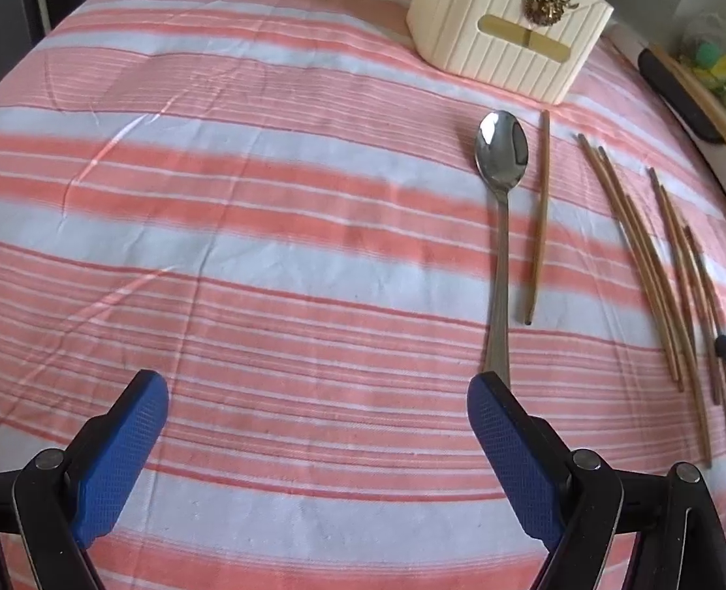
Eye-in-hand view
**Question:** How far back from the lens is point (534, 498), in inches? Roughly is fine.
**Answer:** 3 in

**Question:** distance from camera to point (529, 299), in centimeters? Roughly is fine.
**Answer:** 21 cm

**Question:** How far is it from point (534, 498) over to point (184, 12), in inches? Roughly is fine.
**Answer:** 16 in

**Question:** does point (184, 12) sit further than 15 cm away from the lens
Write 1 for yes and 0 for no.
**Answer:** 1

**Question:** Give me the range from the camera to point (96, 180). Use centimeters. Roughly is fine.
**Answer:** 17 cm

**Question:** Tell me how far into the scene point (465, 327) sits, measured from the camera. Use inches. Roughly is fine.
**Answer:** 7 in

